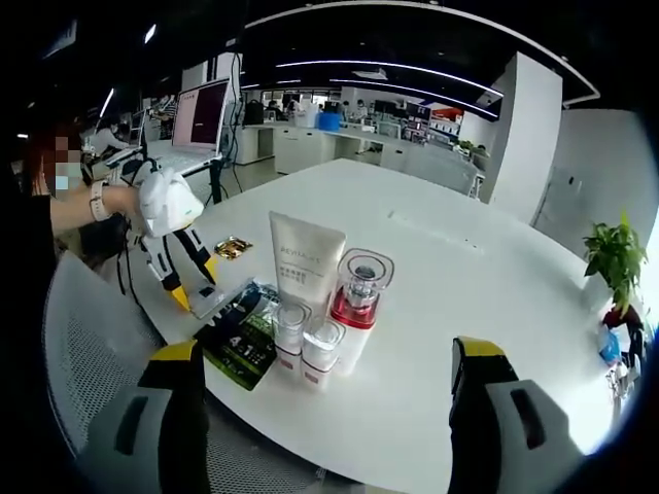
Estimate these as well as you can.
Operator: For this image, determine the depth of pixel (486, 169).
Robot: approx. 209.0 centimetres
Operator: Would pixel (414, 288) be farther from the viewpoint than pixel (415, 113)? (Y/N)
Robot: N
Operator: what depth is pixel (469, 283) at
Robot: approx. 38.3 centimetres
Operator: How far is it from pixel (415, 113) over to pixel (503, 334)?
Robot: approx. 492.3 centimetres
